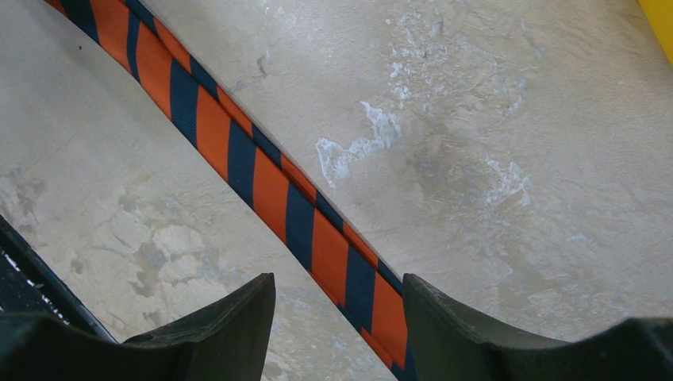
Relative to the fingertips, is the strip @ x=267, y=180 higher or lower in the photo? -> Higher.
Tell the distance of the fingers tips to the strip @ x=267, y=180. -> Roughly 0.104 metres.
